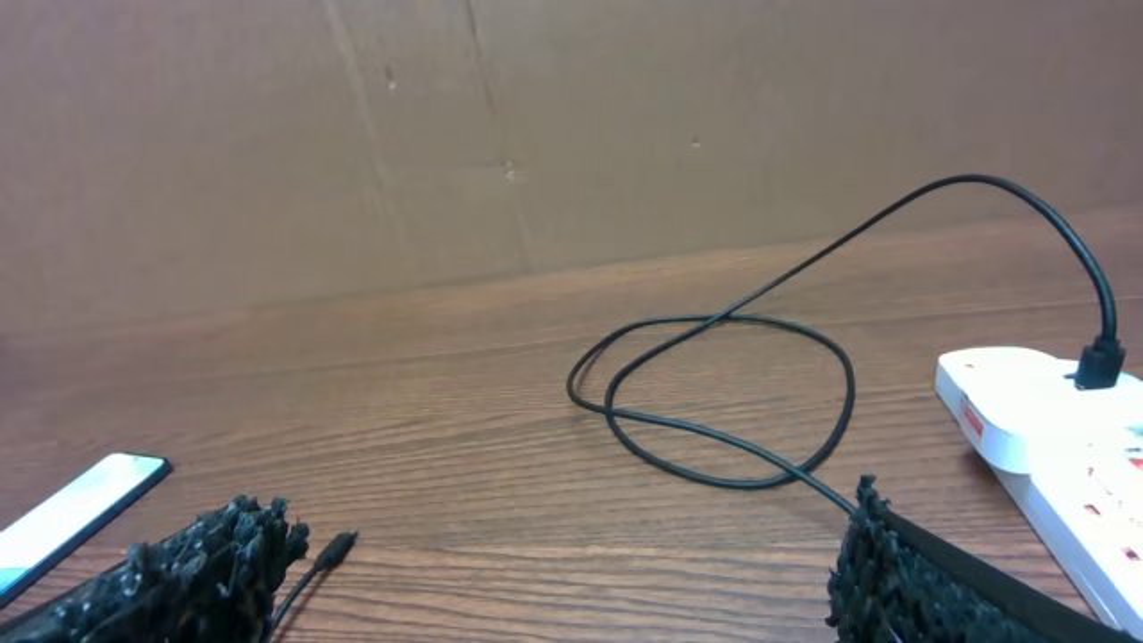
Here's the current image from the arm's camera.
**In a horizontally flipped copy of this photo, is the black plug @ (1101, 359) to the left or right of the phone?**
Left.

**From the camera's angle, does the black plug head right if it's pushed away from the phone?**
Yes.

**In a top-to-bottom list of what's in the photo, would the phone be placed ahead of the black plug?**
No.

